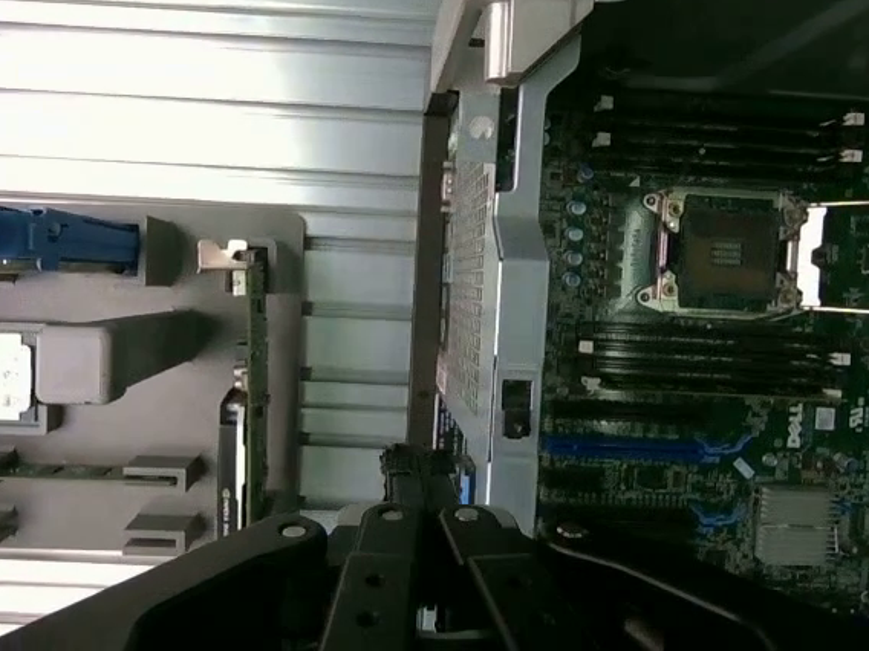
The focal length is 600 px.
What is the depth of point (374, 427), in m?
0.368
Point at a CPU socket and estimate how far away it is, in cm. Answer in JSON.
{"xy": [727, 242], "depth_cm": 34.9}
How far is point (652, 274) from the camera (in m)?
0.349
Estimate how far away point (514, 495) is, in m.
0.199
